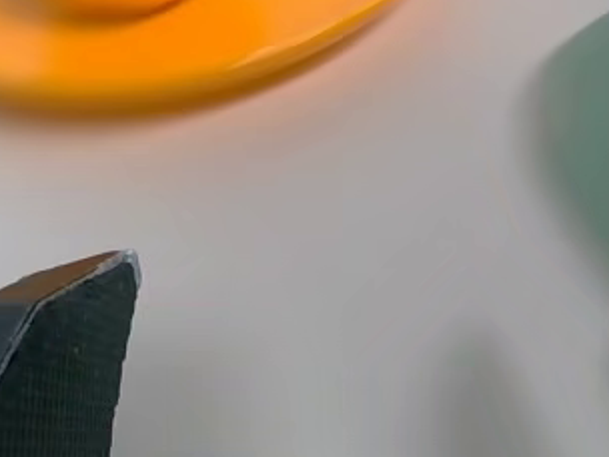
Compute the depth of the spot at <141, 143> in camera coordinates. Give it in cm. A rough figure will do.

22 cm.

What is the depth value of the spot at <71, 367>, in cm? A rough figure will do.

Somewhere near 8 cm.

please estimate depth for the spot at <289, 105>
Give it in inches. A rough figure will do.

Estimated at 9 in.

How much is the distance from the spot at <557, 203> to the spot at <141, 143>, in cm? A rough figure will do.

My estimate is 11 cm.

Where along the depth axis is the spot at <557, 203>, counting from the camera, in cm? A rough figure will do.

The camera is 18 cm from the spot at <557, 203>.

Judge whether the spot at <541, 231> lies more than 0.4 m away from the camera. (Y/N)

N

